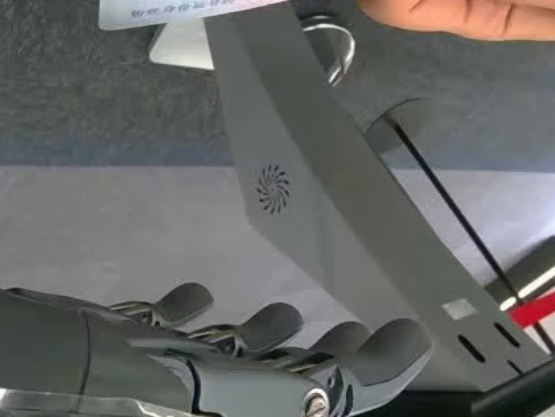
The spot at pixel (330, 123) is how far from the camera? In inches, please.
Close to 44.5 in.
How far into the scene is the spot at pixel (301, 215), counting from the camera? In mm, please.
I'd estimate 1009 mm.
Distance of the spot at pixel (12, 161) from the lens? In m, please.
Maybe 1.415 m.
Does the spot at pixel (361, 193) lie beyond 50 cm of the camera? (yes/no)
Yes
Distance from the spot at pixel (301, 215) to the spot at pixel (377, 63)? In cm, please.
Looks like 96.3 cm.
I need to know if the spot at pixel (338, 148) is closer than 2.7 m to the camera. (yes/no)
Yes
